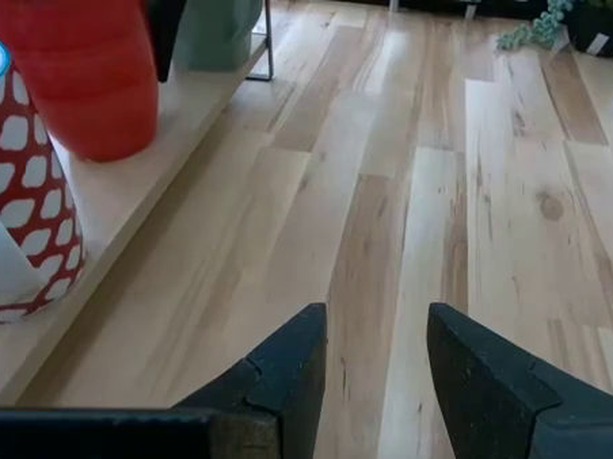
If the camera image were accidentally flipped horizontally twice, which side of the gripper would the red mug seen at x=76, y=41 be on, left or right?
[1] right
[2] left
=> 2
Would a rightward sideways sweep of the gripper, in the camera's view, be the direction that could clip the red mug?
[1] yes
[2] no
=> 2
